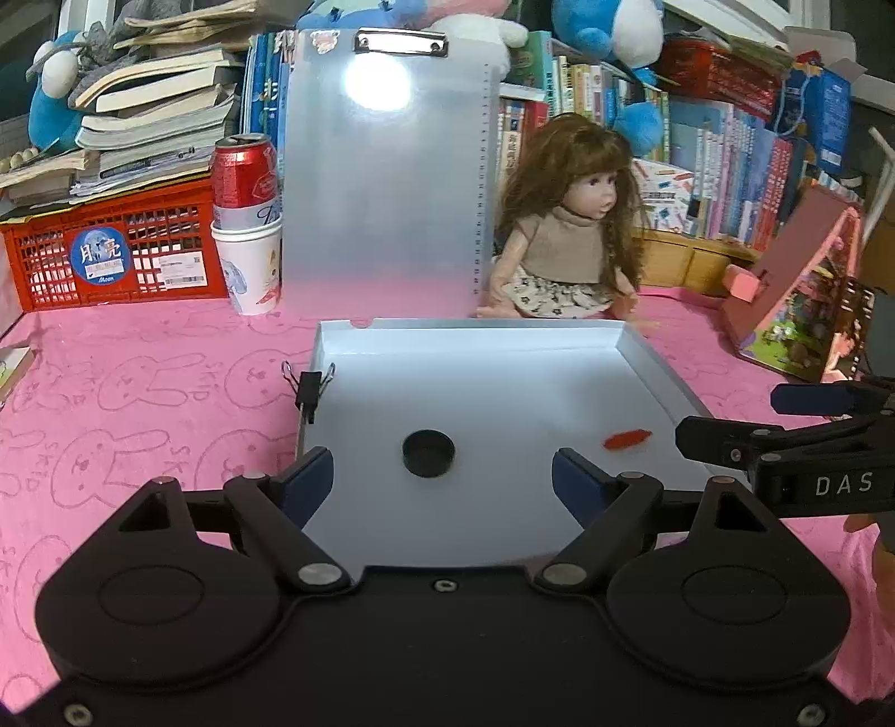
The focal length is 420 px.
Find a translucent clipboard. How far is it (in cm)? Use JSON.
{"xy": [386, 185], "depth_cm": 40.4}
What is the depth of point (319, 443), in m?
0.27
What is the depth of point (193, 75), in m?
0.29
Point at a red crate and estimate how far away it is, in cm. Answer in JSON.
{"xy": [118, 252], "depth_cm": 38.3}
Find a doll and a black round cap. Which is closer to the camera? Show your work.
Doll: at (571, 224), depth ~ 42.5 cm
Black round cap: at (428, 452), depth ~ 26.5 cm
Compare the depths: 26.5 < 42.5
Answer: black round cap
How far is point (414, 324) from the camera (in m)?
0.36
